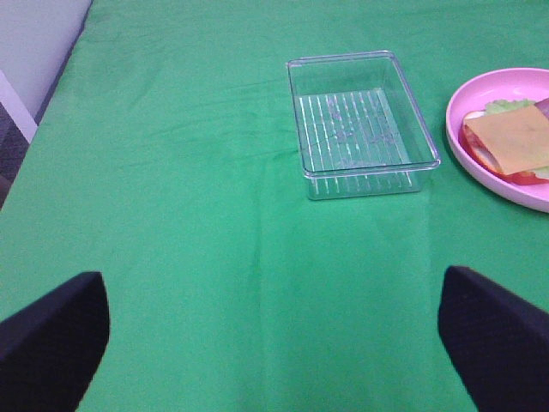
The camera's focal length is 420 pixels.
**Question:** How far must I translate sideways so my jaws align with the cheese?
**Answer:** 26.0 cm right

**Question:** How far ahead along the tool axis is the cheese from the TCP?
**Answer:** 33.3 cm

